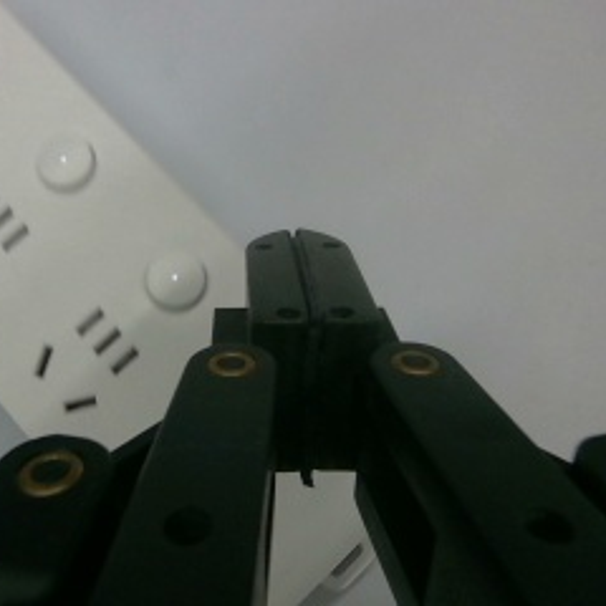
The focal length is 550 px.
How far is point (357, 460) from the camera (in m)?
0.083
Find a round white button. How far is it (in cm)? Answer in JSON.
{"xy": [175, 271], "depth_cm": 13.7}
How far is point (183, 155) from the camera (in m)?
0.175
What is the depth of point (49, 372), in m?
0.133
